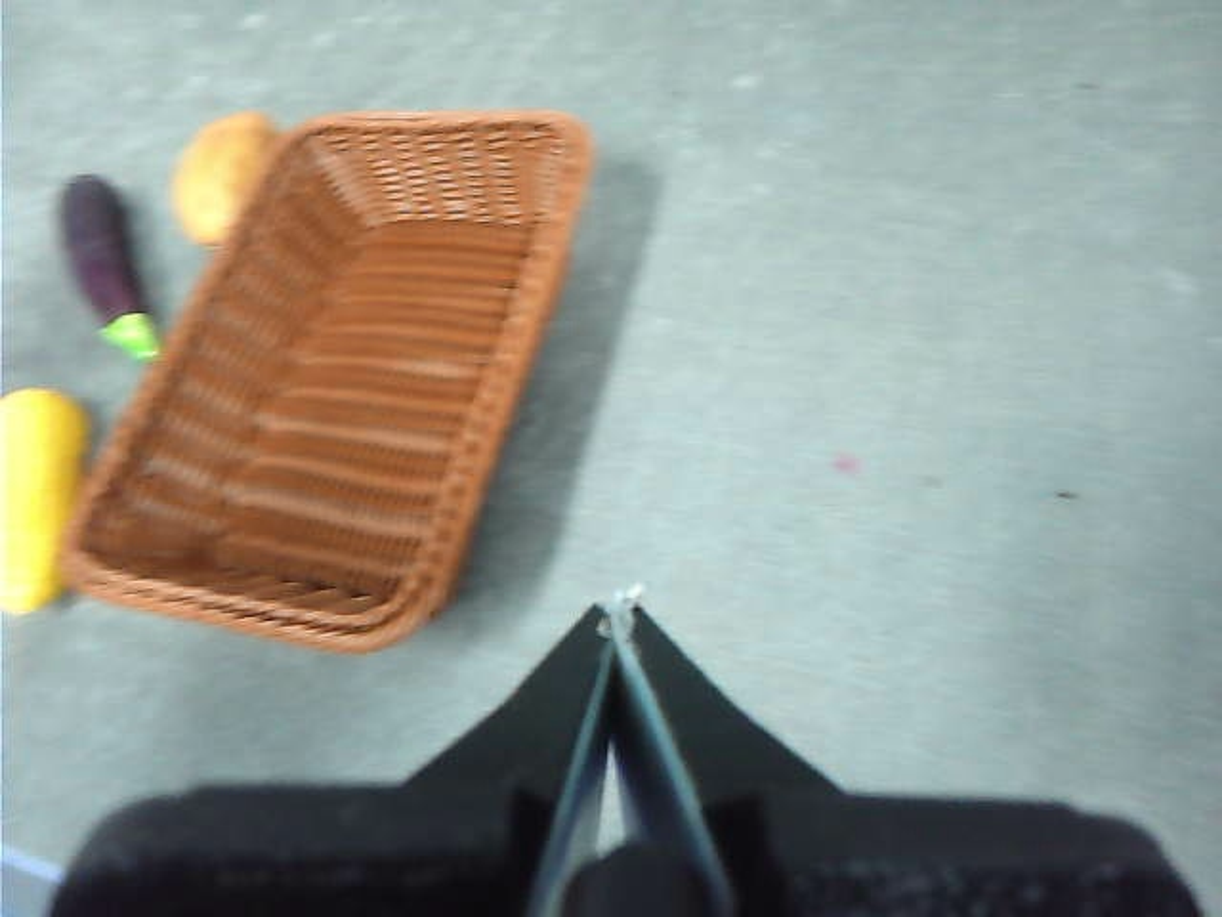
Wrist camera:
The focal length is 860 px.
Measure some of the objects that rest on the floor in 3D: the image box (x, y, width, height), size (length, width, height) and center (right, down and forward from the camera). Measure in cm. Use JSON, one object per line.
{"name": "brown wicker basket", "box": [65, 111, 525, 540], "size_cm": [28.0, 18.7, 6.3], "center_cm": [-12.3, -4.4, 44.1]}

